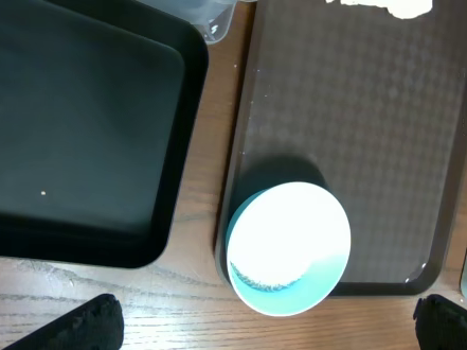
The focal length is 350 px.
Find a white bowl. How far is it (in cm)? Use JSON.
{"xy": [288, 234], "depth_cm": 33.4}
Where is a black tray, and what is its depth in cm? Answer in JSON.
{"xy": [67, 77], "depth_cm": 25.4}
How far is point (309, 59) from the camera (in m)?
0.332
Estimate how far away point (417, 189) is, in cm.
41.2
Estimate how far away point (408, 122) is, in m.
0.393
